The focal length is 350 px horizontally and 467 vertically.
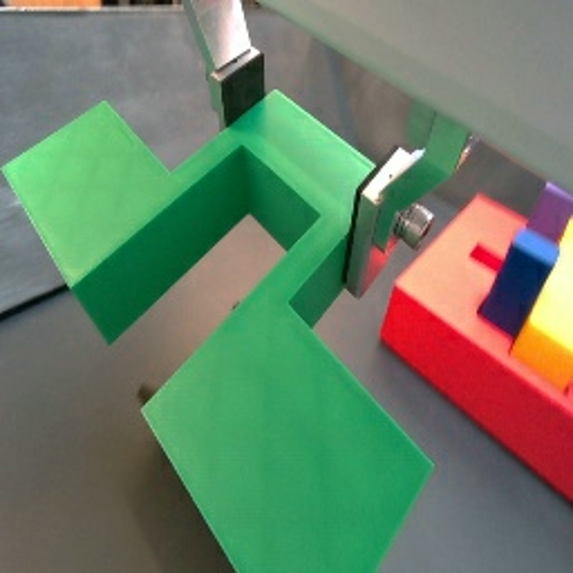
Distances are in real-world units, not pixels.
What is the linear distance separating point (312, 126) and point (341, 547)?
122 millimetres

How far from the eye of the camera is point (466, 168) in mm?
525

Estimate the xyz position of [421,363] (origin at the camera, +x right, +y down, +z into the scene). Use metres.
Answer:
(0.127, 0.052, 0.311)

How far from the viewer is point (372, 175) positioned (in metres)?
0.115

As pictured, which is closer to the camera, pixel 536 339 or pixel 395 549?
pixel 395 549

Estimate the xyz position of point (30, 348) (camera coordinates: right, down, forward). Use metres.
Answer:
(-0.203, 0.038, 0.281)

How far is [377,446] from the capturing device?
0.094m

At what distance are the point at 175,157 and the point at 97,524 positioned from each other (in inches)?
11.73

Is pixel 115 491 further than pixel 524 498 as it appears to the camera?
No

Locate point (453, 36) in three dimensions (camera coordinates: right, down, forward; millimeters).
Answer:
(30, -33, 60)

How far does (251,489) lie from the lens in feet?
0.294

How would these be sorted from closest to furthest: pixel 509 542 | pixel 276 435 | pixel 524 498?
pixel 276 435
pixel 509 542
pixel 524 498

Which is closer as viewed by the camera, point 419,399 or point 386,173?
point 386,173

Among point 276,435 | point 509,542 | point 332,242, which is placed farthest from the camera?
point 509,542

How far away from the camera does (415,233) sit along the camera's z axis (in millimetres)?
119

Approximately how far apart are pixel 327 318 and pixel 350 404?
25.4 centimetres

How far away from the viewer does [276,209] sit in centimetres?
15.3

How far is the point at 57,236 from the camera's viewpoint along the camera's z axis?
0.422 feet

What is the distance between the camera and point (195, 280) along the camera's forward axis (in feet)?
1.180

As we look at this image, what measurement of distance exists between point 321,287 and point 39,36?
14.55 inches

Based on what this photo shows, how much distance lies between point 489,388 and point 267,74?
431 mm

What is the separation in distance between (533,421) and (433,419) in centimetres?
7.0

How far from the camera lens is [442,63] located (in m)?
0.064
